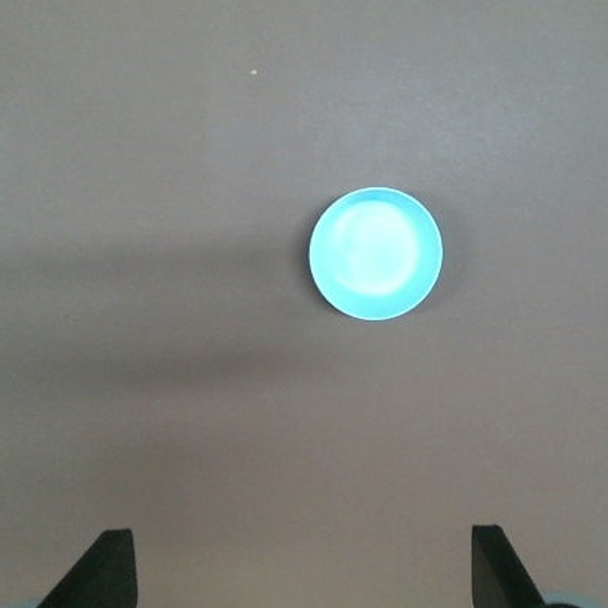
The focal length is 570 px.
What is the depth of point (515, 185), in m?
0.55
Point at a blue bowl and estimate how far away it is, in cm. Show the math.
Position in the image: (375, 251)
Edges: (310, 253), (441, 253)
Apparent size = 441 - 310 = 131 px
Actual size: about 12.3 cm
Depth = focal length * actual size / apparent size = 570 * 12.3 / 131 = 53.5 cm
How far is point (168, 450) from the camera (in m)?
0.61
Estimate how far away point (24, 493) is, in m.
0.61
